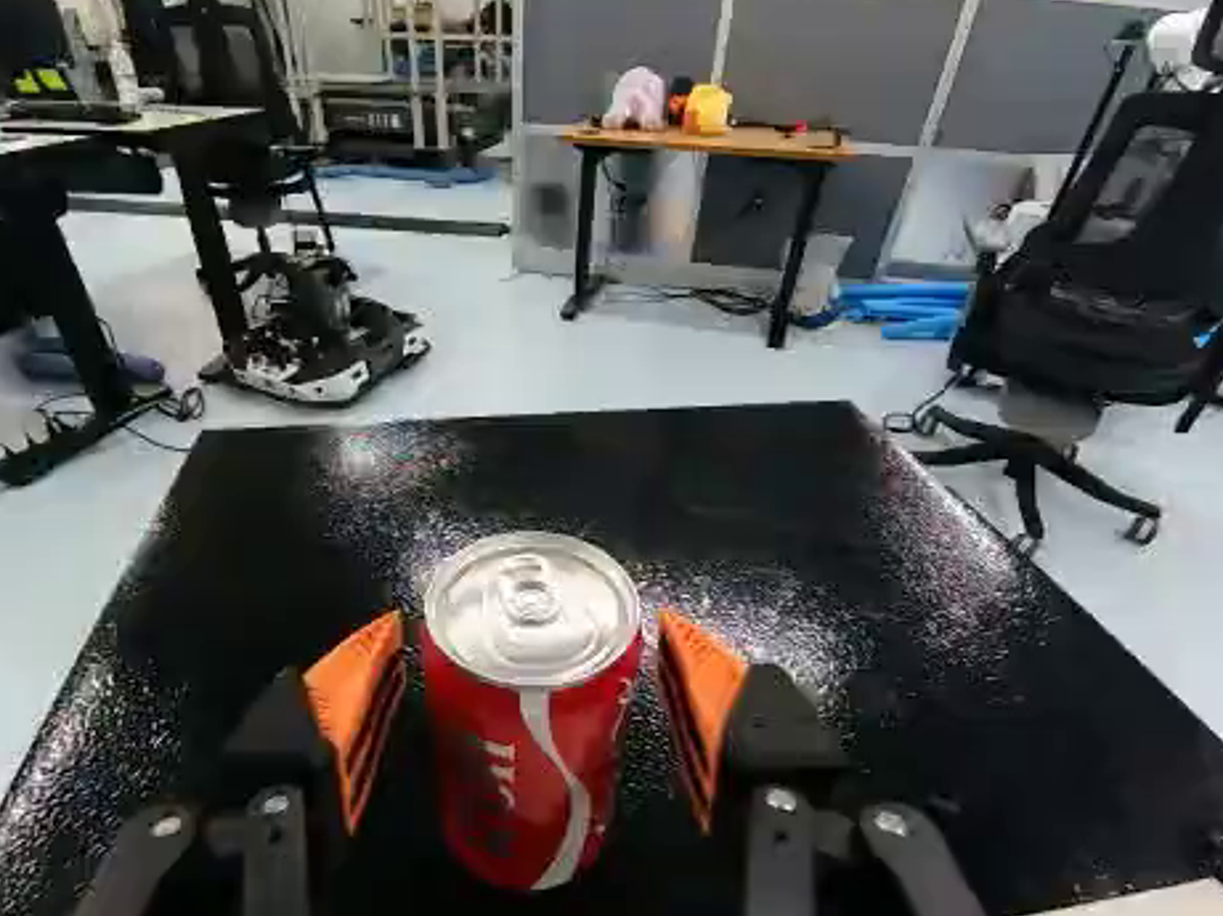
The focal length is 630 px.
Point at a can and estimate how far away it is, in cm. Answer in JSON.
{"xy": [531, 614], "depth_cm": 15.7}
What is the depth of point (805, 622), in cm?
29.7
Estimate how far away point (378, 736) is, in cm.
17.1
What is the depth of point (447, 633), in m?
0.154
